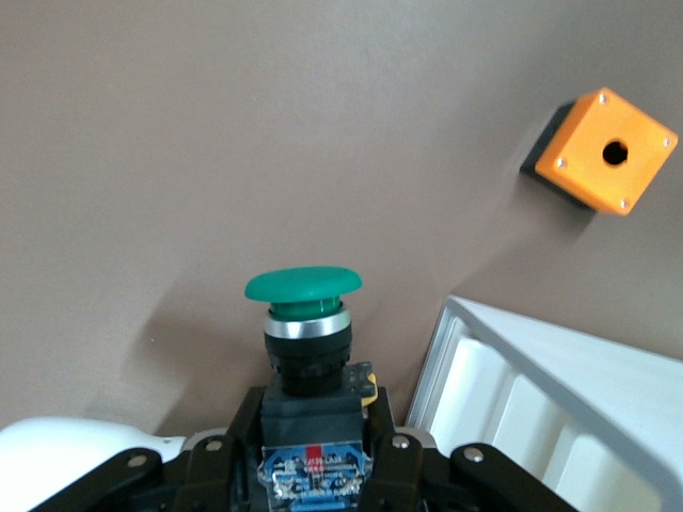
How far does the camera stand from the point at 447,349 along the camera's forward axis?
0.38 m

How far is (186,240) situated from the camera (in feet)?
1.29

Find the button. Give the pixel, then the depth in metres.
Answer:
(304, 321), 0.135 metres

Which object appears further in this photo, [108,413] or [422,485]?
[108,413]

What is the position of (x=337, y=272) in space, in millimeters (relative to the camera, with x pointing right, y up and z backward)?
(-2, -5, -148)

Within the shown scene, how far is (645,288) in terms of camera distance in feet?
1.36

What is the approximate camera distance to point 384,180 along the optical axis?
39.0 cm

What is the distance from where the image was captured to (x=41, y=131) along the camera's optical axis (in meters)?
0.37

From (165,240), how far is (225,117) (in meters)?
0.13

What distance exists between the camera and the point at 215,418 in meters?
0.42

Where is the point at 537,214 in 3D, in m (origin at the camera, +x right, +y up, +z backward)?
(0.187, 0.041, -0.398)

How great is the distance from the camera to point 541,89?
380mm

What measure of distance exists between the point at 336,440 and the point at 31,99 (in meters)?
0.42

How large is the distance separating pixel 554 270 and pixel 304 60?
313 millimetres

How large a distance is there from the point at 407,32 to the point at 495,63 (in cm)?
8.6

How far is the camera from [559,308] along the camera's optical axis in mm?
415

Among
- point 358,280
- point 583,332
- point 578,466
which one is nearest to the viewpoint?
point 358,280

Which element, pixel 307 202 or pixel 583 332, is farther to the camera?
pixel 583 332
